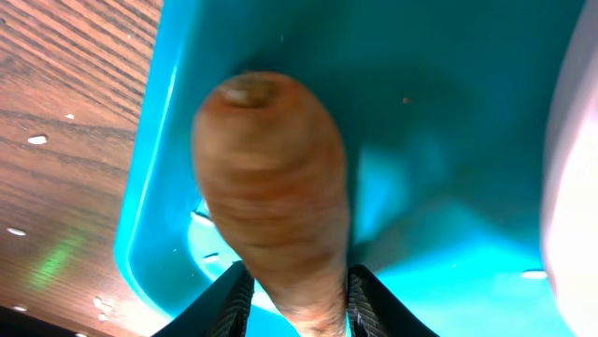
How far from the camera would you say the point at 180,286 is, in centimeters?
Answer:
10.9 centimeters
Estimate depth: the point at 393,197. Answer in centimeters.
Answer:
7.8 centimeters
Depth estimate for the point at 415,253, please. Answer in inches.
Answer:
3.5 inches
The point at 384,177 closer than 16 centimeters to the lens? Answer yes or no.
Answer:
yes
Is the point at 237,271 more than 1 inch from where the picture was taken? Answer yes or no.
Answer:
yes
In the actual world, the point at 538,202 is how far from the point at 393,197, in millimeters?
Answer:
33 millimeters
